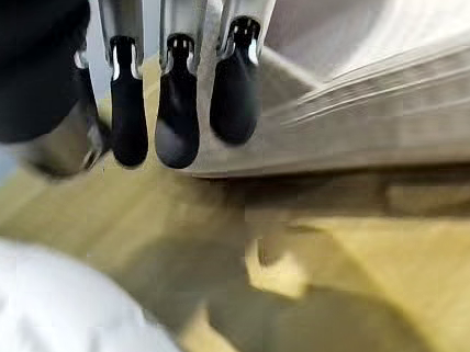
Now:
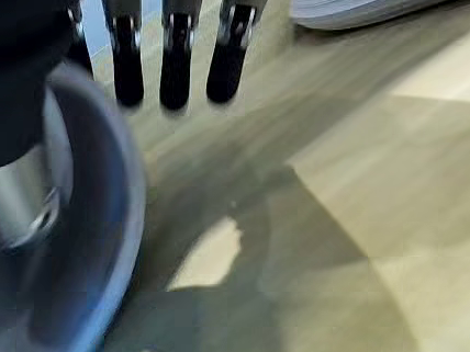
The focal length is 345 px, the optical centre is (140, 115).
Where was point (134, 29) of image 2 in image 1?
moved
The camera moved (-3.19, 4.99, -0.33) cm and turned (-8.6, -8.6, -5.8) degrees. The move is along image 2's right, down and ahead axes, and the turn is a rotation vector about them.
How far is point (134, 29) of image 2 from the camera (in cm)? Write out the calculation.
Same point in image 1: it moved, so can't triangulate
Estimated depth ~ 13.3 cm
